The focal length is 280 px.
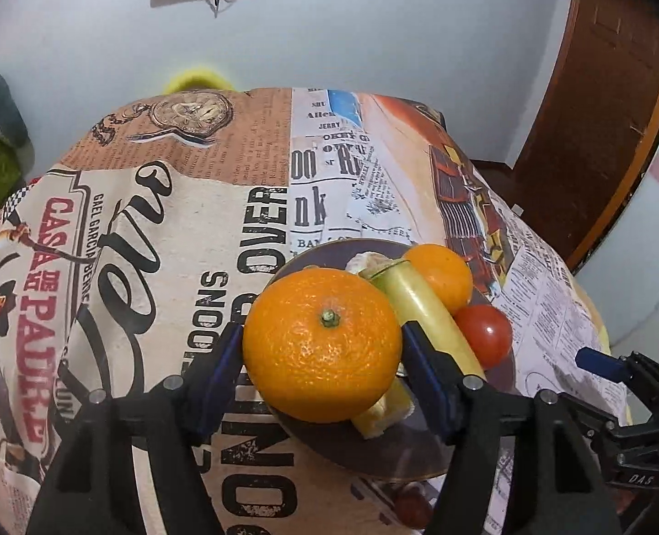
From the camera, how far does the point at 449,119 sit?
1357 millimetres

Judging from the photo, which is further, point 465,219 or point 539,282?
point 465,219

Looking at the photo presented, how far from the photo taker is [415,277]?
16.1 centimetres

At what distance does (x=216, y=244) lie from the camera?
8.92 inches

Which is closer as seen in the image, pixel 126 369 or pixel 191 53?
pixel 126 369

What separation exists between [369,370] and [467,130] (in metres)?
1.836

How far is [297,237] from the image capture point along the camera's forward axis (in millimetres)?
252

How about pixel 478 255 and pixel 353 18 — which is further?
pixel 353 18

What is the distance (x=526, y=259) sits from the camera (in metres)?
0.275

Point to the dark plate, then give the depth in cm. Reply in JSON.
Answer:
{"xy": [395, 444], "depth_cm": 13.6}

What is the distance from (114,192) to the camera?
8.84 inches

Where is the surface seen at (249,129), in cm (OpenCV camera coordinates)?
(-11.0, -18.9, 34.2)

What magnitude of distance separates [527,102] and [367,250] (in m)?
2.135

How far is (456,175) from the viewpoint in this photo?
13.80 inches

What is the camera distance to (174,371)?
0.493ft

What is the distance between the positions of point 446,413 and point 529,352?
0.654 ft

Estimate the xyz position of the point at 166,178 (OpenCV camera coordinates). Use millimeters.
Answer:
(-166, -89, 241)

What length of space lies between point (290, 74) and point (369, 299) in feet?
3.892
